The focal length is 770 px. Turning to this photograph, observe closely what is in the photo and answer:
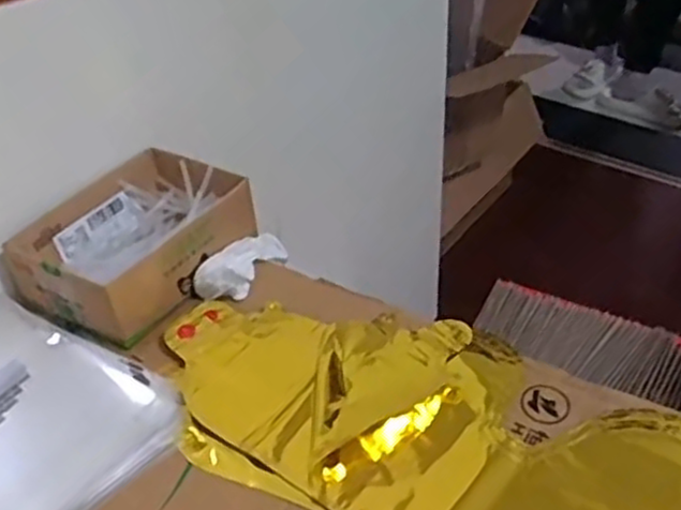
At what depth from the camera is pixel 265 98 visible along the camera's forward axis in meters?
1.437

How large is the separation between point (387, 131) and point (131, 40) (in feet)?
1.563

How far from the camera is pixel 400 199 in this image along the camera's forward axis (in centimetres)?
152.2

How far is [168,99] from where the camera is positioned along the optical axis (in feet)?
4.708

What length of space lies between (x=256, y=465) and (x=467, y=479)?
15.3 centimetres

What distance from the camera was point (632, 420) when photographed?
57.9 cm

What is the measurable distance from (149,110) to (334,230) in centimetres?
42.0

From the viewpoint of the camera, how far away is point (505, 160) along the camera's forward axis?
1.913 meters

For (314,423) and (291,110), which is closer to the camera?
(314,423)

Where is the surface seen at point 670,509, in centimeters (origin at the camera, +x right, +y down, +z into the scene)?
(23.3, 18.0, 52.9)

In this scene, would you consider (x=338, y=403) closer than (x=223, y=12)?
Yes

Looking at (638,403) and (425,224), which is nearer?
(638,403)

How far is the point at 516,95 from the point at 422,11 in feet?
2.339

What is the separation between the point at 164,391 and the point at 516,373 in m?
0.283

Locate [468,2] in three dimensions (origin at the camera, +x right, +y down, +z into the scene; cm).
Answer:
(28.7, -56.6, 170.7)

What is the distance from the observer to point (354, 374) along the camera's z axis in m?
0.616

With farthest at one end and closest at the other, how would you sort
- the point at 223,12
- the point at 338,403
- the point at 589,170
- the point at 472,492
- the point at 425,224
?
the point at 589,170, the point at 425,224, the point at 223,12, the point at 338,403, the point at 472,492

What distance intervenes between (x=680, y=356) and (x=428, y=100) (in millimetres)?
649

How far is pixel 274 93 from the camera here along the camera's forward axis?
4.698 feet

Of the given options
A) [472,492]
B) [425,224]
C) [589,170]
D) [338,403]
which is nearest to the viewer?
[472,492]

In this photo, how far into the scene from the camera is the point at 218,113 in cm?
145.6

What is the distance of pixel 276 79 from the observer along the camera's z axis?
4.643ft

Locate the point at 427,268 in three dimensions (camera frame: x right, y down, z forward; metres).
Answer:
(0.181, 0.028, 1.592)
